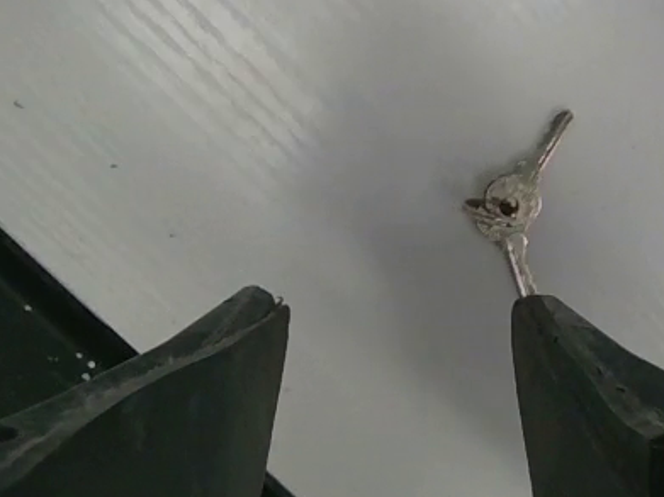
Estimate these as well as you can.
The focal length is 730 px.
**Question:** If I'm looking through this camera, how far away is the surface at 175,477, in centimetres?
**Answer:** 8.1cm

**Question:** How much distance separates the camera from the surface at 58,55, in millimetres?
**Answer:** 197mm

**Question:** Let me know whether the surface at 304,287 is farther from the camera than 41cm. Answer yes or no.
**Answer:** no

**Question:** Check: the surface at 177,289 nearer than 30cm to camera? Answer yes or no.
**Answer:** yes

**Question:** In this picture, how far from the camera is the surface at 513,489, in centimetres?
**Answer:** 22.6cm

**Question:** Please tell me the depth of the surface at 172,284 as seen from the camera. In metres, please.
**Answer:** 0.215m

